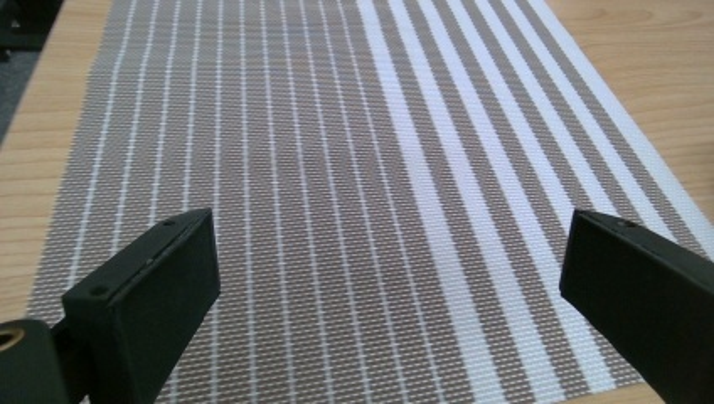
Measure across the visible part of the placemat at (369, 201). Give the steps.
True size ≈ 30.1 cm
Edge pixels: (59, 201), (691, 201)
Apparent size = 691 − 59 = 632 px
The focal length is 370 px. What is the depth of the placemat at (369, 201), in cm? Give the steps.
Depth = focal length × true size / apparent size = 370 × 30.1 / 632 = 17.6 cm
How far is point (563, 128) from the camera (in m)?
0.21
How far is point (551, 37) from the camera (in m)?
0.26
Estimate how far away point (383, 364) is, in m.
0.13
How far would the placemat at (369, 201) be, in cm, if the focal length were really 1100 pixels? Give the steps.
Depth = focal length × true size / apparent size = 1100 × 30.1 / 632 = 52.4 cm
